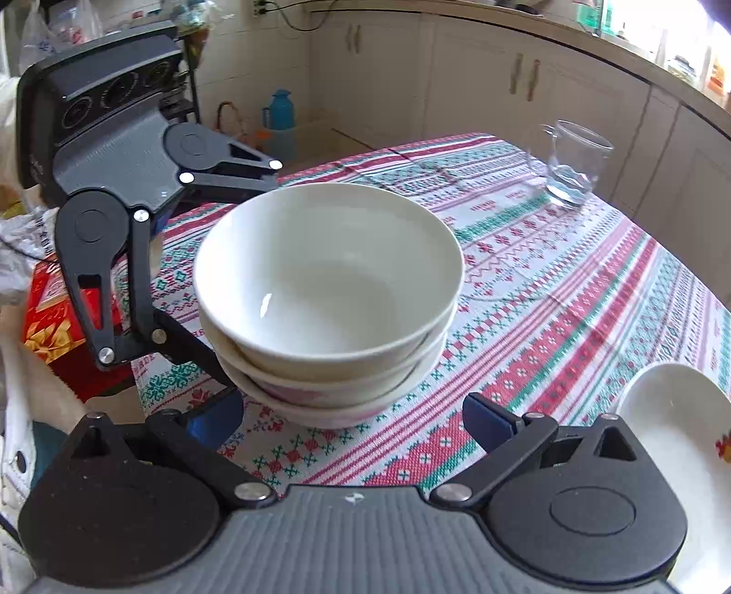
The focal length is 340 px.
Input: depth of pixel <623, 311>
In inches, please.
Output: Around 10 inches
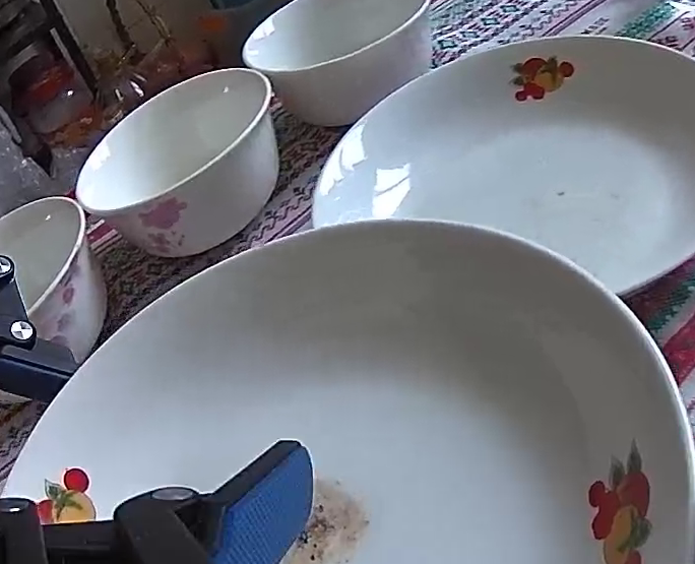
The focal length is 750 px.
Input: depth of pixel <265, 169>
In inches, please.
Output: Around 14 inches
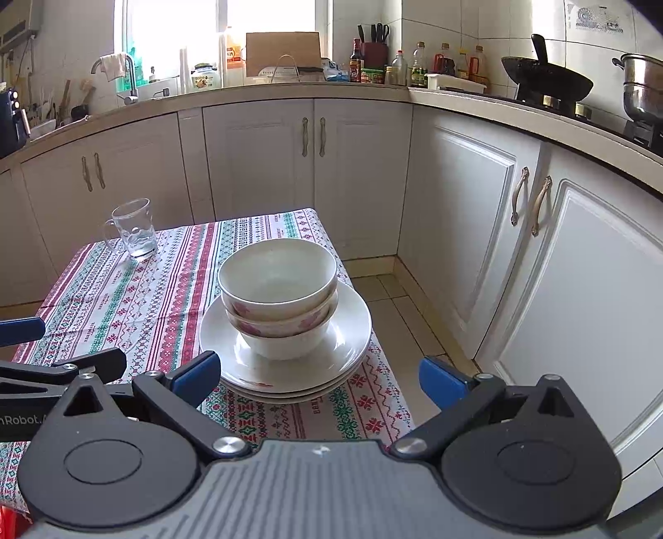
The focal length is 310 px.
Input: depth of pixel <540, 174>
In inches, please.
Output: Around 20 inches
